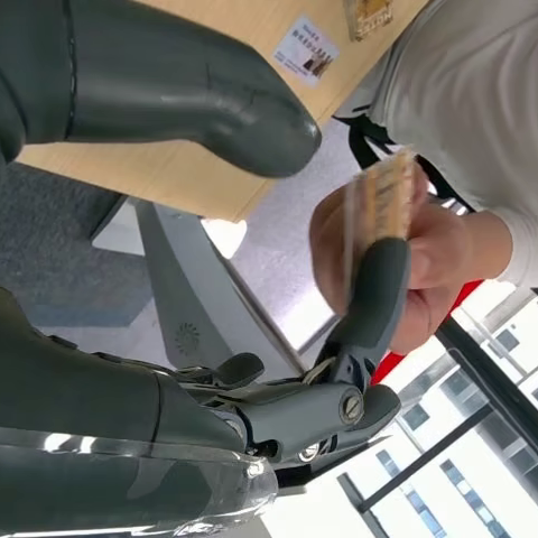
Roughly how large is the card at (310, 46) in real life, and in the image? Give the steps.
Real size ~ 5.1 cm
Edges: (292, 71), (321, 32)
Apparent size = sqrt((321 - 292)**2 + (71 - 32)**2) = 49 px
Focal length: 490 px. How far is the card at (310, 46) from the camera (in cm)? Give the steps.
Depth = focal length * real size / apparent size = 490 * 5.1 / 49 = 51.0 cm
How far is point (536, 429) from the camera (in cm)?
299.1
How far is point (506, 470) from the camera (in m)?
3.222
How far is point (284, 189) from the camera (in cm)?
204.0
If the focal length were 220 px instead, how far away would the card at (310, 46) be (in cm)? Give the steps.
Depth = focal length * real size / apparent size = 220 * 5.1 / 49 = 22.9 cm
